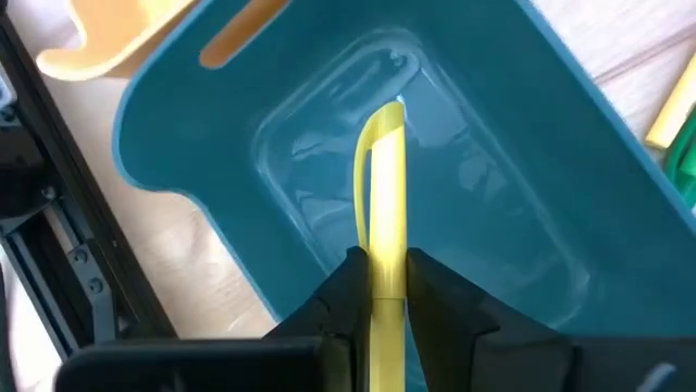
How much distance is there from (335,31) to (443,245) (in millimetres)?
122

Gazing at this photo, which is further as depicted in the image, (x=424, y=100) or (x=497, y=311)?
(x=424, y=100)

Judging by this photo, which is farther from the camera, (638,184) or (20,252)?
(20,252)

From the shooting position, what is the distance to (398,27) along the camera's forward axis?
0.575 feet

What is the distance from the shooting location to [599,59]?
15.7 centimetres

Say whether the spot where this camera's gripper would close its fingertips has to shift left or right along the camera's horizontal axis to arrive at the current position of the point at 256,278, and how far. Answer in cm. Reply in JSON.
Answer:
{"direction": "left", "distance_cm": 5.4}

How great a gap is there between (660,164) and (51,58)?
0.266 meters

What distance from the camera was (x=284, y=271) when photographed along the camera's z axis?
0.590 feet

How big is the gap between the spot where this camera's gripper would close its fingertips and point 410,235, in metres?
0.082

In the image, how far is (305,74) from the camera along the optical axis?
0.186 m

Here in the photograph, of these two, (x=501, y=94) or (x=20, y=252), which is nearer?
(x=501, y=94)

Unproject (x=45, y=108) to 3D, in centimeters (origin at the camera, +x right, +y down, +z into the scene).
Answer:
(-19.5, -5.8, 22.3)

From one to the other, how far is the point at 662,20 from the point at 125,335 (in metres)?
0.317

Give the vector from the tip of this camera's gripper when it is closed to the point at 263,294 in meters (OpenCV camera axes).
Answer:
(-0.050, 0.024, 0.052)

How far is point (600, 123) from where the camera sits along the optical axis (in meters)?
0.096

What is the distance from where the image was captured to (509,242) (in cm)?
17.6

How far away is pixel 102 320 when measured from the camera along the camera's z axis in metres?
0.208

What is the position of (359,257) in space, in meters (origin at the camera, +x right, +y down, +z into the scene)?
(0.002, 0.016, 0.098)

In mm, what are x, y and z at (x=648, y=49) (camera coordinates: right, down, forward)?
(130, -65, 152)

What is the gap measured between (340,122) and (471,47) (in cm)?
7.6

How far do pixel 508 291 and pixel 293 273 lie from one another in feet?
0.365

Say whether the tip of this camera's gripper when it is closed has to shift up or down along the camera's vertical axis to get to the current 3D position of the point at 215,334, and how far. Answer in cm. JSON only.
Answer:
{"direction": "down", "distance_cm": 6.8}

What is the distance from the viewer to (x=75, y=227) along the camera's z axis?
222 millimetres

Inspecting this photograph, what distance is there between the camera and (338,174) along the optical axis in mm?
195

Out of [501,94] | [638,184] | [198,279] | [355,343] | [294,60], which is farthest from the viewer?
[198,279]

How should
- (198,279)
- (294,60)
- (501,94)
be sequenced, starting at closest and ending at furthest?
(501,94) → (294,60) → (198,279)

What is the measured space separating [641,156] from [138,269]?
262 mm
